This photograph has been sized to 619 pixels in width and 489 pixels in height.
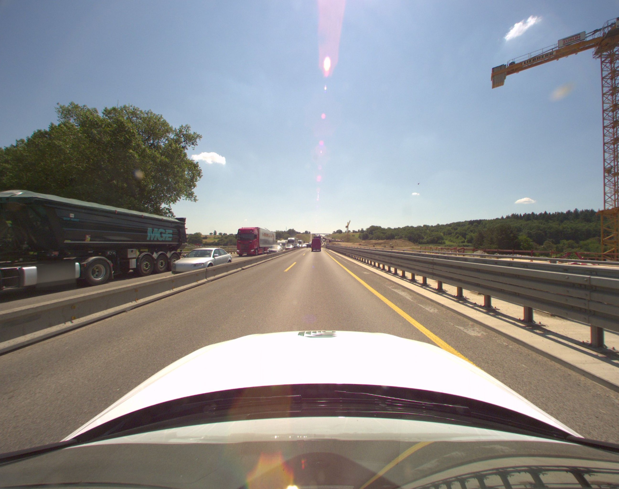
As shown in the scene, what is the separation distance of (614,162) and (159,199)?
68990 millimetres

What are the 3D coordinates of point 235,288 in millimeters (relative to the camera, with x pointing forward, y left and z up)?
(8244, 2781, -1579)

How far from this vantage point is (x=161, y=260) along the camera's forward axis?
13055 mm

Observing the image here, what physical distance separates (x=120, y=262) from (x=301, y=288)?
30.2 feet

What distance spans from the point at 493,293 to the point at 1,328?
8.25 meters

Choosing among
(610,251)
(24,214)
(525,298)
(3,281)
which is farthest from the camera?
(610,251)

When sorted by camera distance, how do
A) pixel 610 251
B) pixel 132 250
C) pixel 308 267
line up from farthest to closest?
1. pixel 610 251
2. pixel 308 267
3. pixel 132 250

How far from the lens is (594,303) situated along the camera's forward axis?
2.99 metres

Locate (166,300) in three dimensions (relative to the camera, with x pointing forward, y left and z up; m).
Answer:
(6.49, 4.12, -1.60)

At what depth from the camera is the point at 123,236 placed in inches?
414

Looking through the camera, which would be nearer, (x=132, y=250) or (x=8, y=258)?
(x=8, y=258)

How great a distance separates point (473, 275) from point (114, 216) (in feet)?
43.6

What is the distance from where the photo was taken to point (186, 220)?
15.7 meters

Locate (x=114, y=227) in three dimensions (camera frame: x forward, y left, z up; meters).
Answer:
(10.12, 8.70, 0.66)

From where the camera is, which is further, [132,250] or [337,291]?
[132,250]

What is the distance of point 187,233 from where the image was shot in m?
15.6

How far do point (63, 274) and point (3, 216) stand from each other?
238cm

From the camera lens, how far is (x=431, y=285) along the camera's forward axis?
26.5ft

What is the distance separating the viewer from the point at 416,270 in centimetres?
834

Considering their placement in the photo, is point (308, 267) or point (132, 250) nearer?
point (132, 250)

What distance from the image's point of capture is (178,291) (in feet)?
24.6

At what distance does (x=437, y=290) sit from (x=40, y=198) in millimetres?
13237

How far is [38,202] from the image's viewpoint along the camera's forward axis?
24.4 ft
